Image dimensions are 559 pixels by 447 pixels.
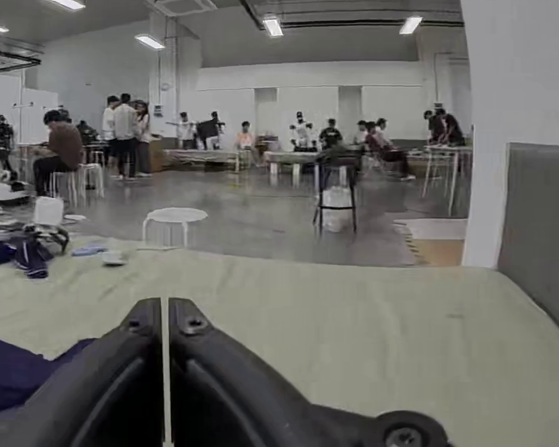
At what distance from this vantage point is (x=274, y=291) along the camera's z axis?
869 mm

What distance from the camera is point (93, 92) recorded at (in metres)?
7.180

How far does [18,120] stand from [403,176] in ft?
23.443

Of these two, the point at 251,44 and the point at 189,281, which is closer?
the point at 189,281

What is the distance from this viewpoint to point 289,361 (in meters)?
0.593

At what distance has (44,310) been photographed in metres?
0.604

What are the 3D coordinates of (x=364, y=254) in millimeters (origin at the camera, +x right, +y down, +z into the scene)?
(674, 252, 2685)

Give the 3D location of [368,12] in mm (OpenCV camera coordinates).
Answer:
(2638, -5081, 7498)

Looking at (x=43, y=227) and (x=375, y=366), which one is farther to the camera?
(x=43, y=227)

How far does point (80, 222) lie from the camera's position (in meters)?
2.987

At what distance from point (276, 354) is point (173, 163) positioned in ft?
24.740

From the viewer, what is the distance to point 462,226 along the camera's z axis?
3279 mm

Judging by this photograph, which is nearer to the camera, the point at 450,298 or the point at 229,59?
the point at 450,298

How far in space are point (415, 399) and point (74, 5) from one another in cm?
682.9

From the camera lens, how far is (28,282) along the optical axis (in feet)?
2.303

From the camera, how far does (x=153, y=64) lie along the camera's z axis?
23.747 feet

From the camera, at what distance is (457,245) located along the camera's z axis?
2.717 meters

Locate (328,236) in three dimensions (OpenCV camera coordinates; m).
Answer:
(0.454, 0.129, 3.159)

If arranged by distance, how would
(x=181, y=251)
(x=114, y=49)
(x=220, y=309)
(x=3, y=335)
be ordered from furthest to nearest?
1. (x=114, y=49)
2. (x=181, y=251)
3. (x=220, y=309)
4. (x=3, y=335)

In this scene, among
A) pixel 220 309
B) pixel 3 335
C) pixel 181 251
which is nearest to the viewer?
pixel 3 335

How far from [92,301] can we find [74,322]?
0.095 meters

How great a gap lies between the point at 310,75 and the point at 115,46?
5099 millimetres

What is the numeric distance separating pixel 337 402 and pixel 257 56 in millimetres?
8145
